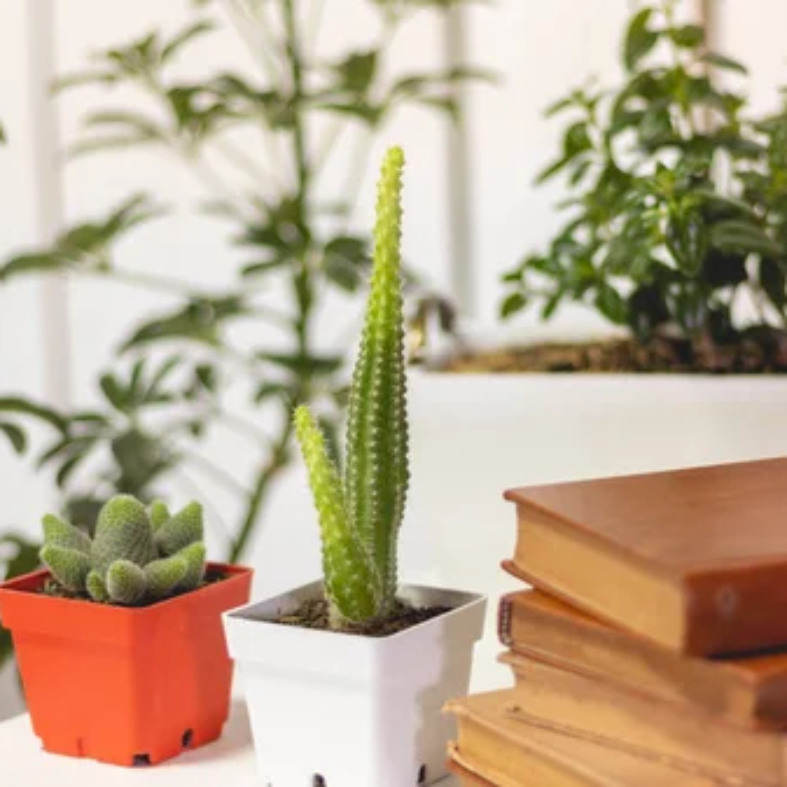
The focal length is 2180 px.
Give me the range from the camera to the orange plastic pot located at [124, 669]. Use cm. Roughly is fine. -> The camera is 66 centimetres from the orange plastic pot located at [124, 669].
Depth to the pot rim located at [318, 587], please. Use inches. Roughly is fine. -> It's 26 inches away.
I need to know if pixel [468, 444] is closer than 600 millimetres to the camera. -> no
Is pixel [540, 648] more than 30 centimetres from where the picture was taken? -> yes
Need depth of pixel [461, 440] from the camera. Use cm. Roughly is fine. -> It's roughly 80 centimetres from the lens.
